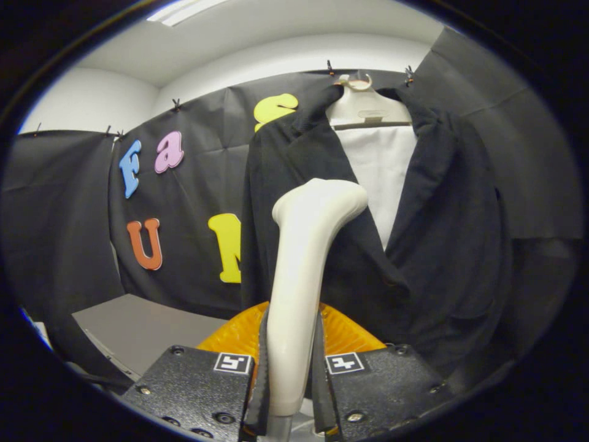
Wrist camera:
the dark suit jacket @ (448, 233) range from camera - 20.4 centimeters
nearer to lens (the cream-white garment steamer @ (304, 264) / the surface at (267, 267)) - The cream-white garment steamer @ (304, 264)
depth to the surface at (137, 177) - 81.0 centimeters
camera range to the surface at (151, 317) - 40.0 centimeters
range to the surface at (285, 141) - 27.5 centimeters
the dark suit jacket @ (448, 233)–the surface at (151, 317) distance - 72.9 centimeters
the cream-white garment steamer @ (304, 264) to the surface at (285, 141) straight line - 22.7 centimeters
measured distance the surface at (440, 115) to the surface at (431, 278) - 28.2 centimeters
